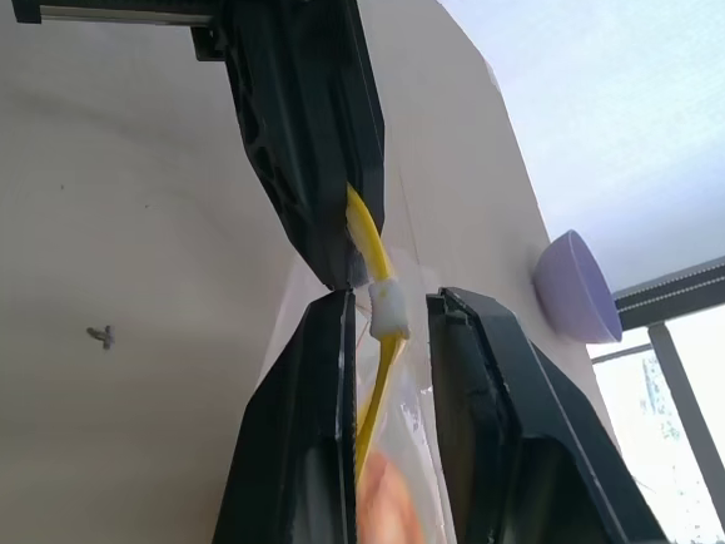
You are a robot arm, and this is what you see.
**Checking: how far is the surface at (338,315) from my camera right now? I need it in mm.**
Around 84 mm.

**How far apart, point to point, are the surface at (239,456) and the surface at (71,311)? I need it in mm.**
I'd say 108 mm.

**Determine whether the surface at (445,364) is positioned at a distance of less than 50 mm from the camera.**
No.

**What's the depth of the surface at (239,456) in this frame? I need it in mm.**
63 mm or so.

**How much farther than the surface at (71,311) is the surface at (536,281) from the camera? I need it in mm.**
My estimate is 410 mm.

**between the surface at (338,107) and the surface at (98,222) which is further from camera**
My answer is the surface at (98,222).

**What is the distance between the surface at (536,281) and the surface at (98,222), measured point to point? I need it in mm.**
That's roughly 485 mm.

